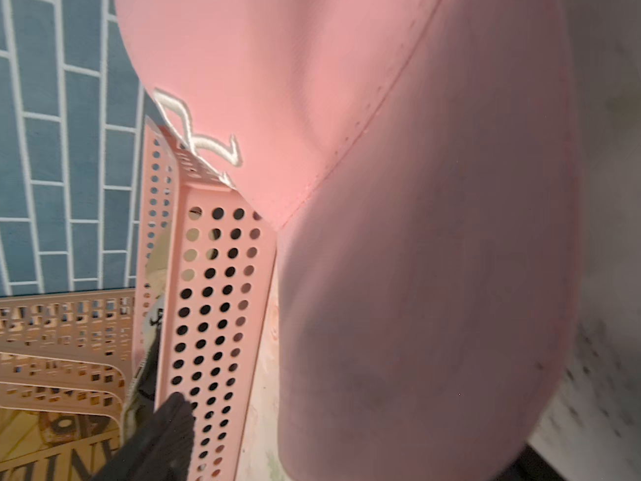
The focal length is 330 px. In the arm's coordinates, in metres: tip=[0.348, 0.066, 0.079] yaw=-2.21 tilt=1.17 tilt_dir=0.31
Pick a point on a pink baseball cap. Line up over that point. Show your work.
Pink baseball cap: at (348, 49)
Spot straight below the gripper: (313, 403)
Gap right in the image: about 0.011 m
Gap up in the image: about 0.096 m
Image right, in the arm's axes = (cos(yaw), sin(yaw)) = (cos(-2.21), sin(-2.21)) = (-0.597, -0.803)
Image up, in the arm's axes = (-sin(yaw), cos(yaw)) = (0.803, -0.597)
Move = gap right * image right + gap up * image up = 0.011 * (-0.597, -0.803) + 0.096 * (0.803, -0.597) = (0.071, -0.066) m
Goal = tip + move = (0.348, 0.066) + (0.071, -0.066) = (0.419, 0.000) m
Length of the move = sqrt(0.071^2 + (-0.066)^2) = 0.097 m
Lined up already (within 0.02 m)? 0.097 >= 0.02, so no
